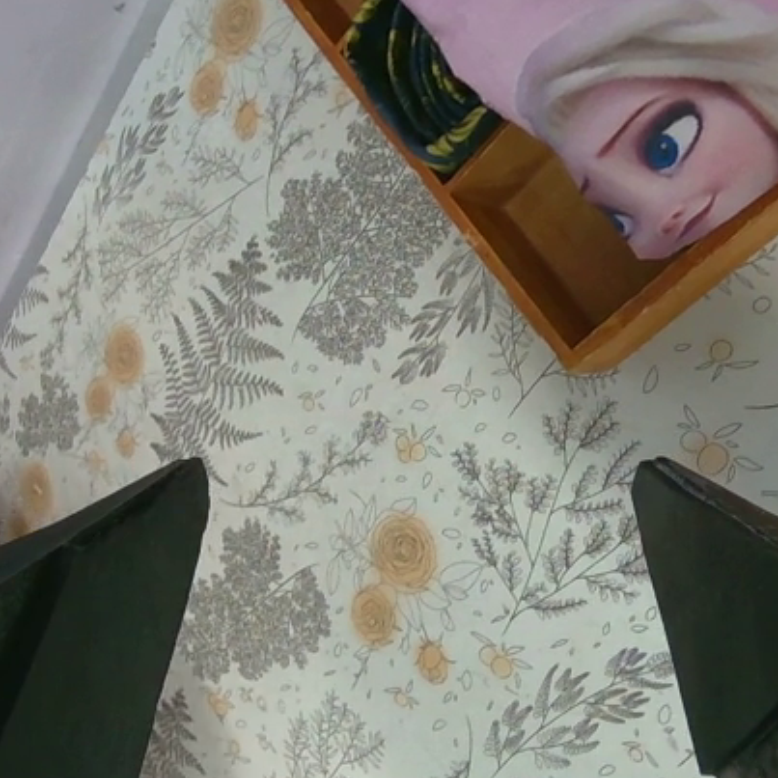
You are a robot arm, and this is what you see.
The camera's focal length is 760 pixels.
How far does the camera sit from the floral table cover at pixel (423, 649)? Answer in a sentence. -> It's 374 millimetres away.
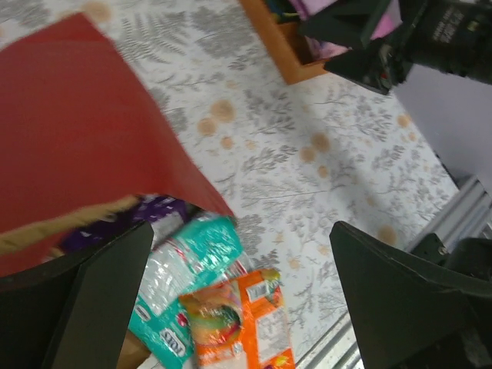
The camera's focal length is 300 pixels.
How far does the camera sit from the orange packet at pixel (236, 315)? Answer in a sentence. -> It's 350 millimetres away.
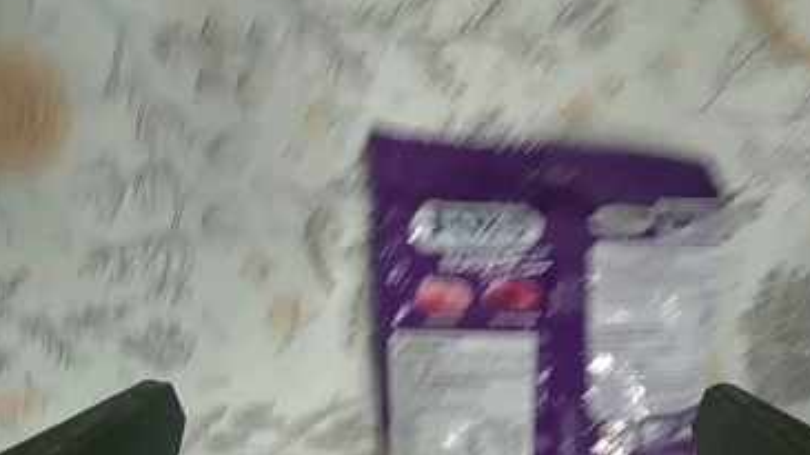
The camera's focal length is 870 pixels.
How far does the camera sit from the packet at pixel (547, 271)? Answer in a sentence. -> It's 300 millimetres away.
